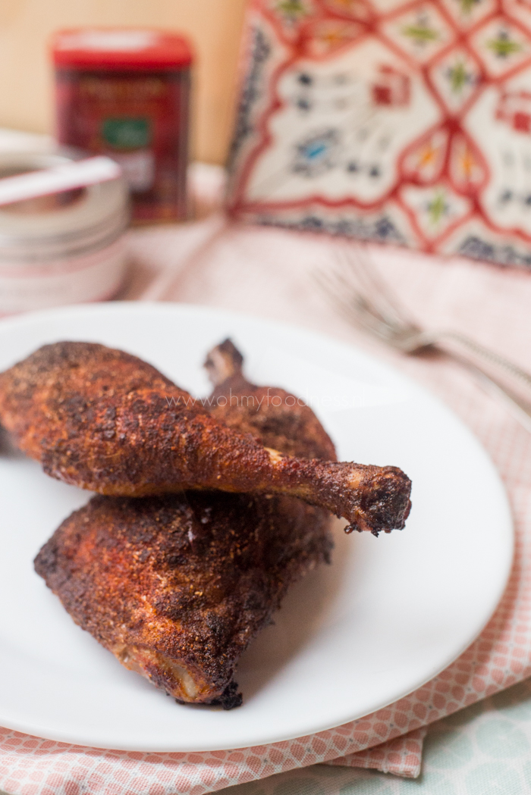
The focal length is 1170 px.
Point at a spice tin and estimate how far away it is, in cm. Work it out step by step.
Location: (130, 110)
Edges: (93, 29), (177, 220)
Apparent span = √((177 − 93)² + (220 − 29)²) = 209 px
Actual span ≈ 9.4 cm
Depth = focal length × actual span / apparent span = 1170 × 9.4 / 209 = 52.6 cm
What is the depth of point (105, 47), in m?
0.511
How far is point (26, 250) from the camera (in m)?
0.466
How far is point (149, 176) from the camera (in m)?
0.544
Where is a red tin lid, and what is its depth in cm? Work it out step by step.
Location: (121, 48)
Edges: (52, 47), (191, 51)
Apparent span = √((191 − 52)² + (51 − 47)²) = 139 px
Actual span ≈ 6.1 cm
Depth = focal length × actual span / apparent span = 1170 × 6.1 / 139 = 51.3 cm
